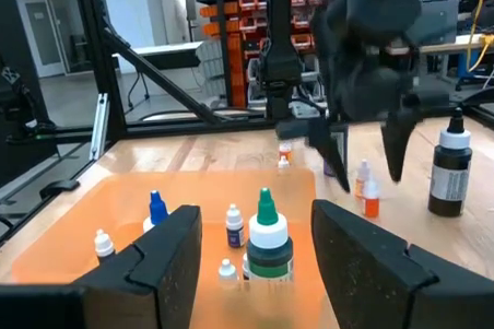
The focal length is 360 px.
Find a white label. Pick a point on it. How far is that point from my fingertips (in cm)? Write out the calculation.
Where the fingertips would meet: pixel (256, 212), depth ~ 10.9 cm
White label: pixel (448, 179), depth ~ 38.0 cm
Forward = object depth - fingertip depth = 38.0 - 10.9 = 27.1 cm
Right of the fingertips ~ 23.4 cm
Down from the fingertips ~ 1.1 cm
Total distance = sqrt(forward**2 + right**2 + down**2) = sqrt(27.1**2 + 23.4**2 + 1.1**2) = 35.8 cm
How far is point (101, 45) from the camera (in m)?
0.728
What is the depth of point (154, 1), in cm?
387.9
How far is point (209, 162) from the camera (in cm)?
62.2
